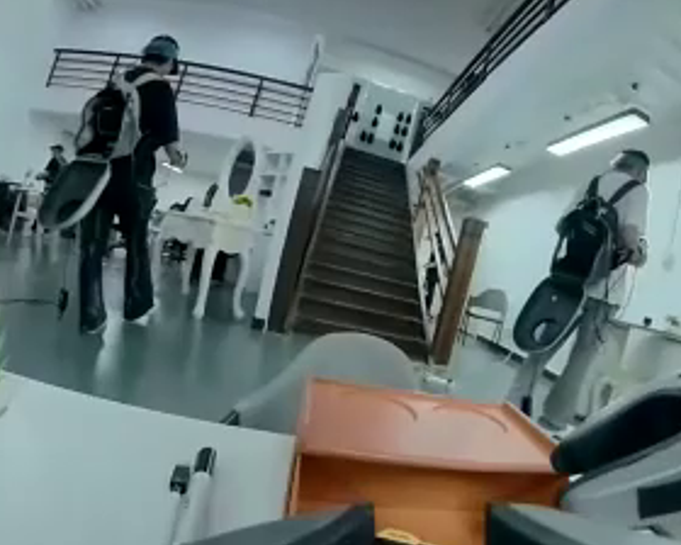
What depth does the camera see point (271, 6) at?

It's roughly 652cm from the lens.

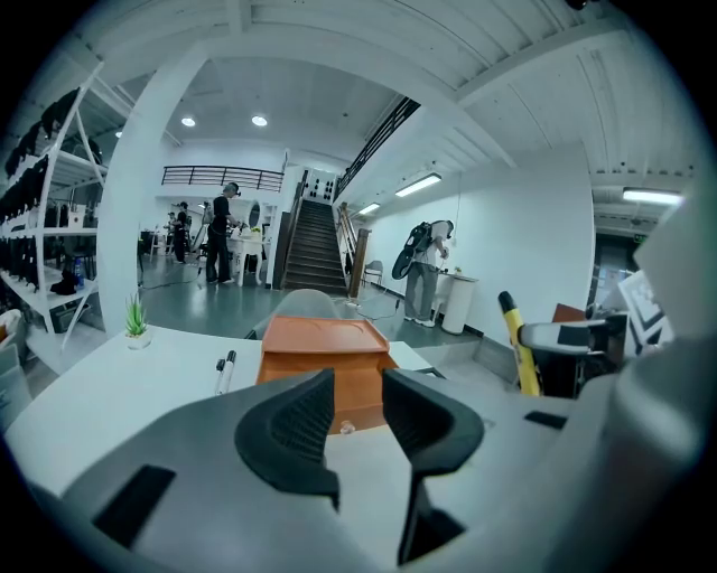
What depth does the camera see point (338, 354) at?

It's roughly 31cm from the lens.

